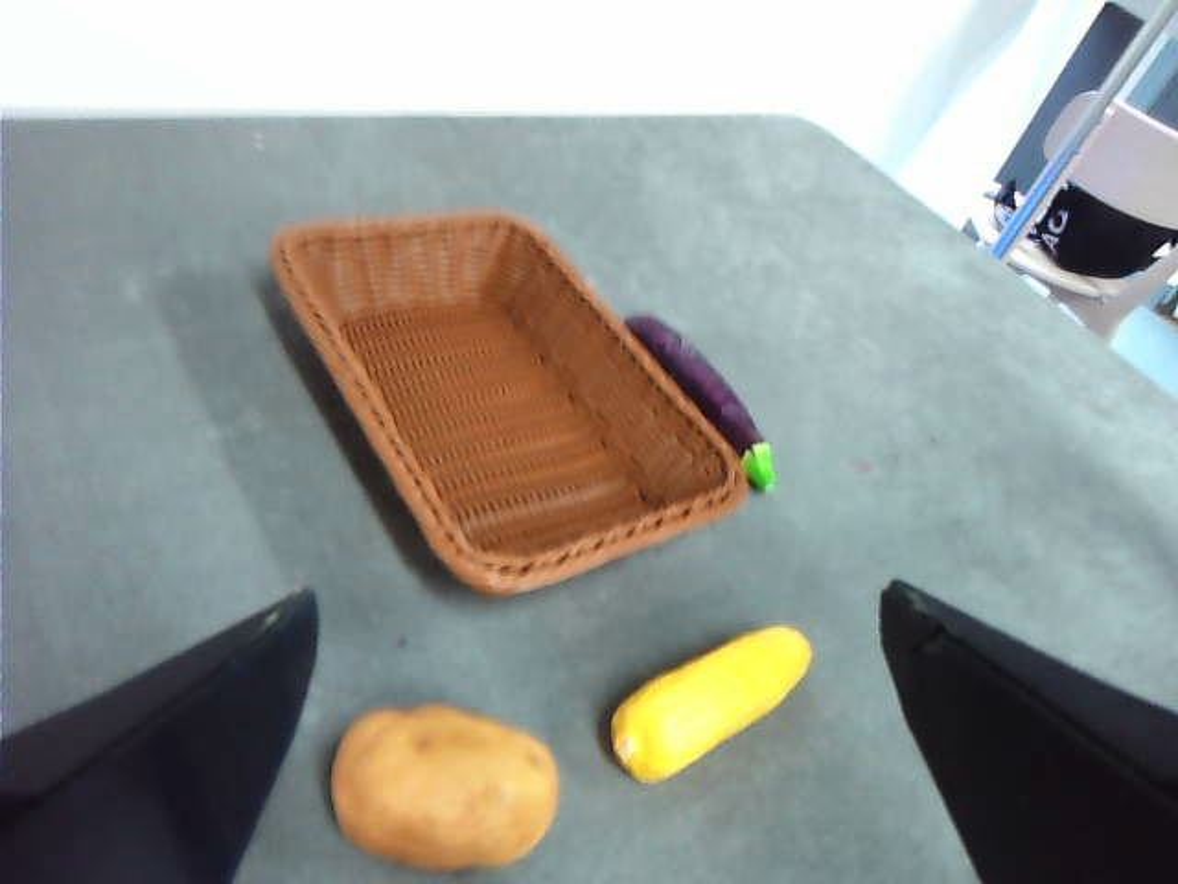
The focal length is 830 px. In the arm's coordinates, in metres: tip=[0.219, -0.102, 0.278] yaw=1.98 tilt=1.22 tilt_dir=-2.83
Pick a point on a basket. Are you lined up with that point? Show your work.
Basket: pixel (608, 535)
Spot straight below the gripper: below the image
Offset right in the image: about 0.058 m
Offset up in the image: about 0.210 m
Image right, in the arm's axes = (cos(yaw), sin(yaw)) = (cos(1.98), sin(1.98)) = (-0.398, 0.917)
Image up, in the arm's axes = (-sin(yaw), cos(yaw)) = (-0.917, -0.398)
Move = offset right * image right + offset up * image up = 0.058 * (-0.398, 0.917) + 0.210 * (-0.917, -0.398) = (-0.216, -0.030) m
Goal = tip + move = (0.219, -0.102) + (-0.216, -0.030) = (0.003, -0.132) m
Distance to move = sqrt((-0.216)^2 + (-0.030)^2) = 0.218 m
Lined up (within 0.02 m)? 0.218 >= 0.02, so no
